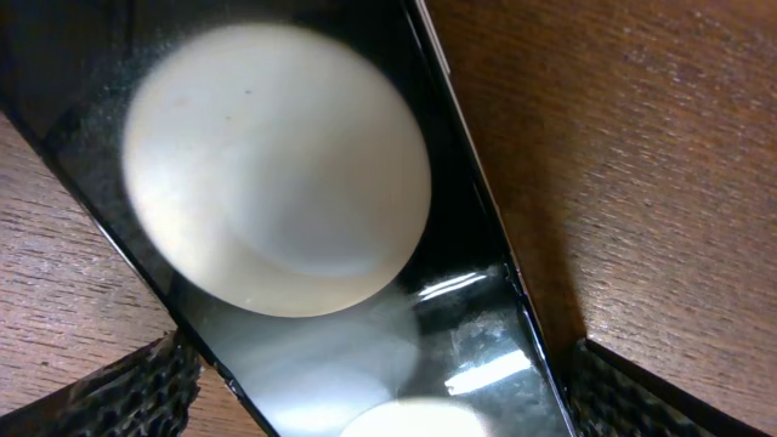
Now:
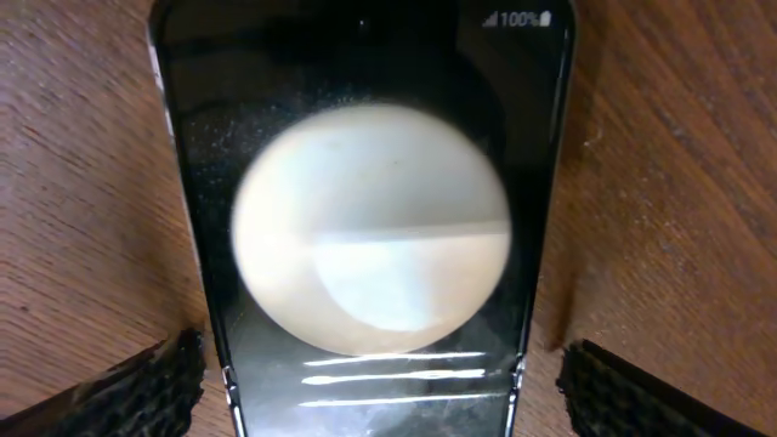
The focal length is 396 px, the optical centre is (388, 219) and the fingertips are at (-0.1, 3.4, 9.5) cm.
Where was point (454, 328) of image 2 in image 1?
[411, 248]
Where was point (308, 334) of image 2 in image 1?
[268, 306]
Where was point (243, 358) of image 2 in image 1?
[226, 350]
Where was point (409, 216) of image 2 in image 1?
[300, 144]
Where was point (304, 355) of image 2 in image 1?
[277, 329]
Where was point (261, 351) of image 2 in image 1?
[238, 339]
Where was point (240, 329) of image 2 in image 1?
[208, 322]
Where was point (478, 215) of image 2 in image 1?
[374, 117]
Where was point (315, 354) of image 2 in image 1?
[287, 325]
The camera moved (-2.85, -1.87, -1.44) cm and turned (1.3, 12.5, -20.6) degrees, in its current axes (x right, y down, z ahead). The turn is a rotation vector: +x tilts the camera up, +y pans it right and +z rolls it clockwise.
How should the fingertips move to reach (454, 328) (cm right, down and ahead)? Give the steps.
In image 1: (411, 248)
Lens distortion: small
With the camera's turn undone = (411, 248) rotated by (-1.3, -12.5, 20.6) degrees = (312, 248)
Shift in x = 312 - 454 = -142 px
Pixels from centre = 312 - 388 = -76 px
Depth = (focal length * move right - pixels from centre * move ahead) / shift = (396 * (-2.85) - (-76) * (-1.44)) / (-142) = (-1128.6 - 109.44) / (-142) = -1238.04 / (-142) = 8.7 cm
Right of the camera = (x - centre x) * depth / focal length = (454 - 388) * 8.7 / 396 = 1.4 cm
Down from the camera = (y - centre y) * depth / focal length = (328 - 219) * 8.7 / 396 = 2.4 cm
Offset = (right, down, depth) - fingertips = (1.4, 2.4, 8.7) - (-0.1, 3.4, 9.5) = (1.5, -1.0, -0.8) cm
Between the fingers? maybe
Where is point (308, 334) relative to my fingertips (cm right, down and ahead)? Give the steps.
In image 1: (268, 306)
Lens distortion: small
With the camera's turn undone = (268, 306) rotated by (-1.3, -12.5, 20.6) degrees = (138, 255)
Shift in x = 138 - 308 = -170 px
Pixels from centre = 138 - 388 = -250 px
Depth = (focal length * move right - pixels from centre * move ahead) / shift = (396 * (-2.85) - (-250) * (-1.44)) / (-170) = (-1128.6 - 360) / (-170) = -1488.6 / (-170) = 8.8 cm
Right of the camera = (x - centre x) * depth / focal length = (308 - 388) * 8.8 / 396 = -1.8 cm
Down from the camera = (y - centre y) * depth / focal length = (334 - 219) * 8.8 / 396 = 2.6 cm
Offset = (right, down, depth) - fingertips = (-1.8, 2.6, 8.8) - (-0.1, 3.4, 9.5) = (-1.7, -0.8, -0.7) cm
Between the fingers? maybe
